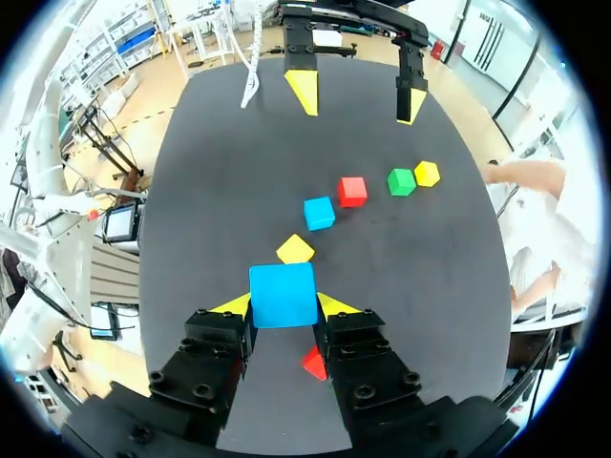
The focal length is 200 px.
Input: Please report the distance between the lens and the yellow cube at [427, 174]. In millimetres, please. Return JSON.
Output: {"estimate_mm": 256}
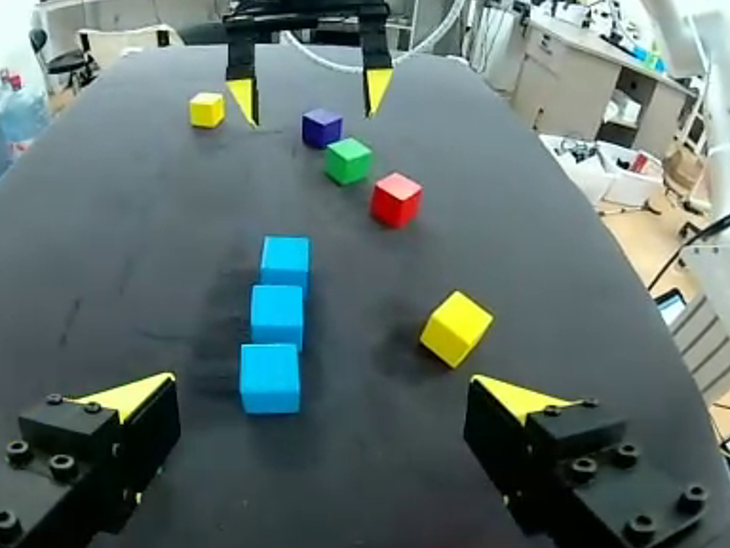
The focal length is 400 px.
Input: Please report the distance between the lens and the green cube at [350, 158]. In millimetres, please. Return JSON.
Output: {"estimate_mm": 358}
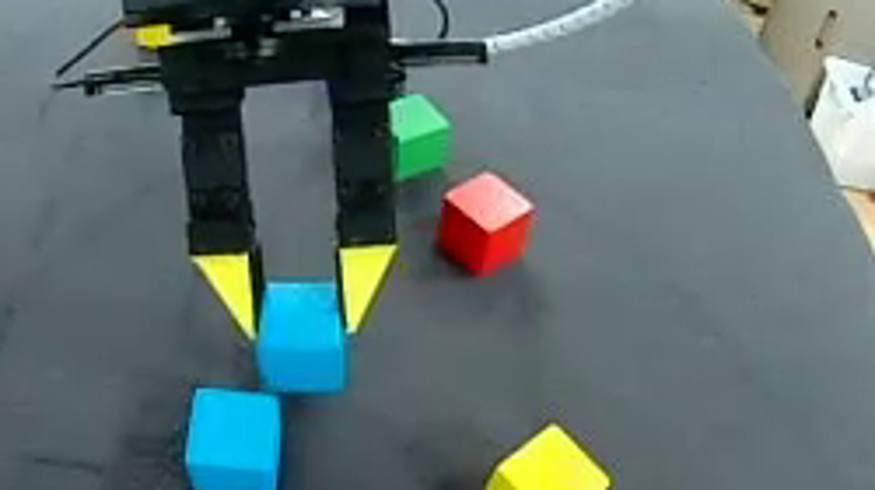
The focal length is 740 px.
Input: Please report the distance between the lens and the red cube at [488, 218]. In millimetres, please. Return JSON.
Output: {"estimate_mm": 321}
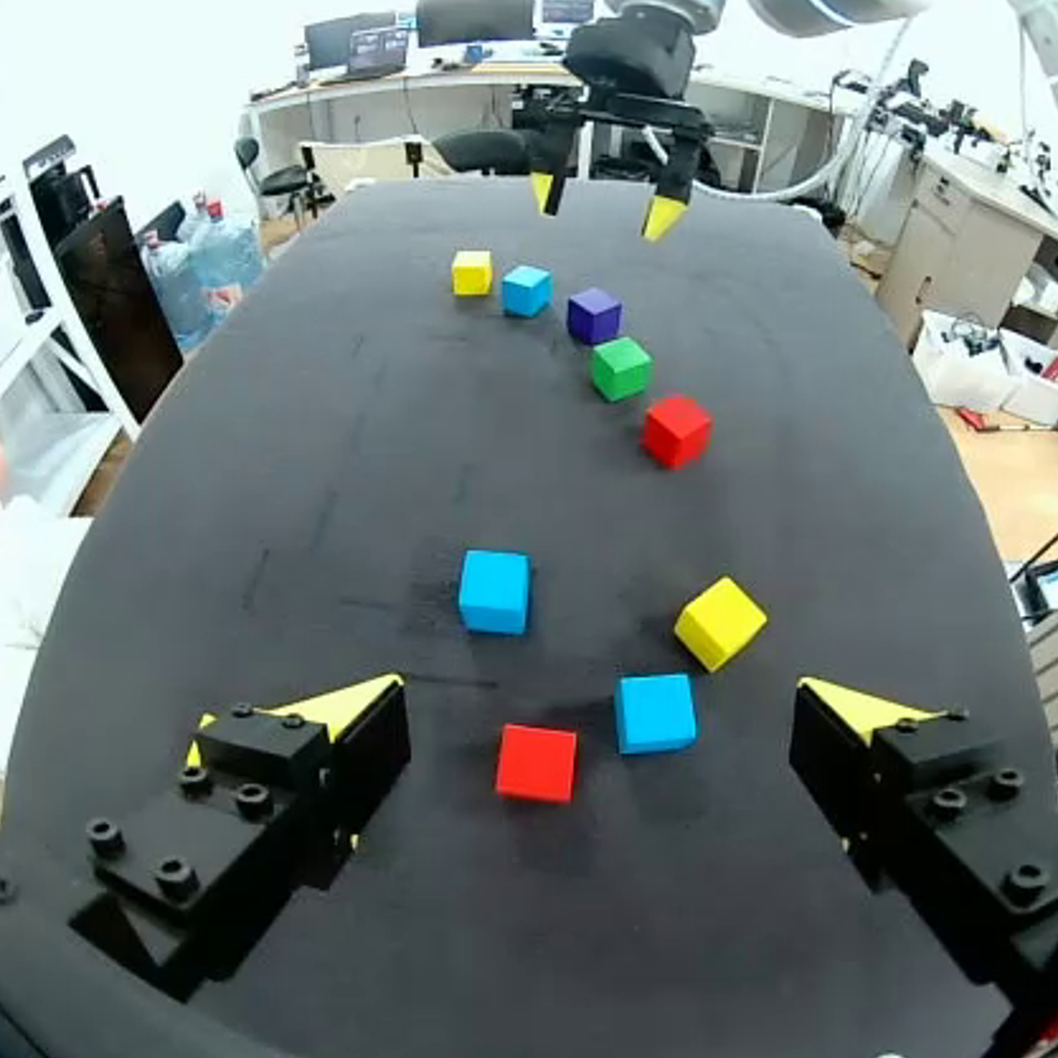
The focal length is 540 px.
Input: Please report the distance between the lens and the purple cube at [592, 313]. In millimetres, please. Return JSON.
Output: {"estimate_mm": 392}
